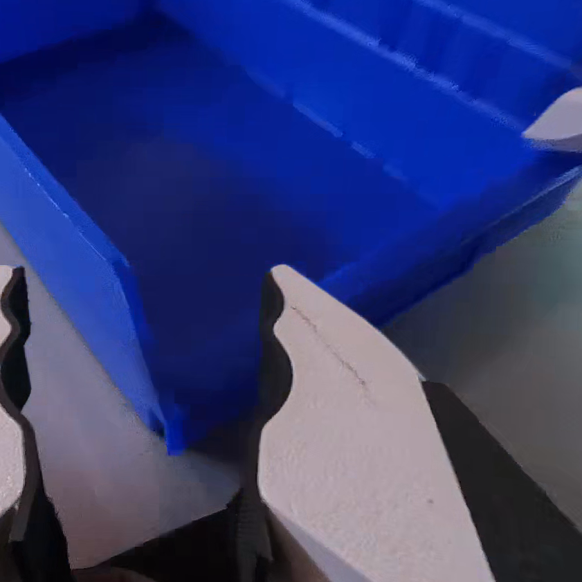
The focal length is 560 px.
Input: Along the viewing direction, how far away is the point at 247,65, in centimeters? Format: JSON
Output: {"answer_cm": 35.4}
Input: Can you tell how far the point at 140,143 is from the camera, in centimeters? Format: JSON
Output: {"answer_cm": 29.6}
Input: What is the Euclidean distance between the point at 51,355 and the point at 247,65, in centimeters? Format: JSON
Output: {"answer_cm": 23.2}
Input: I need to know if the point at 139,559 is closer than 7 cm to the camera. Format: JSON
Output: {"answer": false}
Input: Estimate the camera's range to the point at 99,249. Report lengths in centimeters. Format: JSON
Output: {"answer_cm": 12.3}
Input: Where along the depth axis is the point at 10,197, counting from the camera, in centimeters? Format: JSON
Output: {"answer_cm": 17.8}
